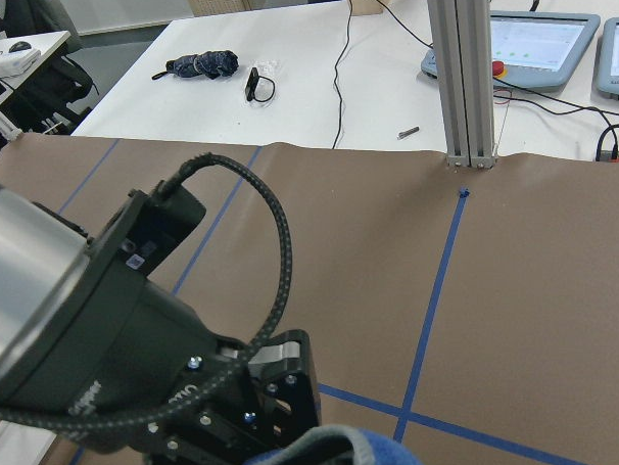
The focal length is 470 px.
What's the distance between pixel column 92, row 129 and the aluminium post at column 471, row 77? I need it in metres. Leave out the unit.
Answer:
1.196
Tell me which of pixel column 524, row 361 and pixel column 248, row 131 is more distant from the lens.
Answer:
pixel column 248, row 131
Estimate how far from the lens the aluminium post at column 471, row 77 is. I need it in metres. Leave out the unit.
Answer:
0.582
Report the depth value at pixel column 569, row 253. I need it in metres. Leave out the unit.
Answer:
0.582
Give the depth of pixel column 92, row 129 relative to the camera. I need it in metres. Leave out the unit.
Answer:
1.416
